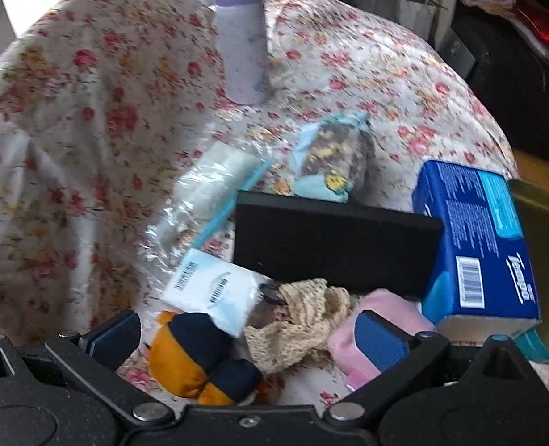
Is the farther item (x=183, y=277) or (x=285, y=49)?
(x=285, y=49)

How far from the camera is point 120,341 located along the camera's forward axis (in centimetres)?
10.8

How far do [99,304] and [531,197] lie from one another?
47.1cm

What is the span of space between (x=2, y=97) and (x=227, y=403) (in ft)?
0.888

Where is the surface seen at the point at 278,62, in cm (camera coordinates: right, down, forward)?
(1.0, -24.5, 46.8)

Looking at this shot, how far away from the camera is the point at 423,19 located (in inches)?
35.46

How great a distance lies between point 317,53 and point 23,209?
498 millimetres

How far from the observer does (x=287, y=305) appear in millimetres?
226

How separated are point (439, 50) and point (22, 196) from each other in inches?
52.85

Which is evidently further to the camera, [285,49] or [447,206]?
[285,49]

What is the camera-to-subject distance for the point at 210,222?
299 mm

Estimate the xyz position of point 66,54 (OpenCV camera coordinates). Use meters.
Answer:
(-0.184, -0.156, 0.230)

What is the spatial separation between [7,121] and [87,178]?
8.4 centimetres

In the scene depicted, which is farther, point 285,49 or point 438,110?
point 285,49

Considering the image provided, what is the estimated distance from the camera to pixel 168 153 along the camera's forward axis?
14.38 inches

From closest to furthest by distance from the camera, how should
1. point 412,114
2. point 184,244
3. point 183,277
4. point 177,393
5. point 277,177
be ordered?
point 177,393
point 183,277
point 184,244
point 277,177
point 412,114

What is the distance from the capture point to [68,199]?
0.219m

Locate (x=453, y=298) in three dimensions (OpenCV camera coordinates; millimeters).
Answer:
(124, 50, 202)

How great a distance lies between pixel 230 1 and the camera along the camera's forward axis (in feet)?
1.045

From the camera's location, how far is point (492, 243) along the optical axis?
225mm

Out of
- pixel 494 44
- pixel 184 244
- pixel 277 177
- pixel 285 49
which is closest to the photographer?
pixel 184 244

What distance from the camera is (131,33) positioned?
12.10 inches

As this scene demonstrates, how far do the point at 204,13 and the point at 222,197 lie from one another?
0.365 meters
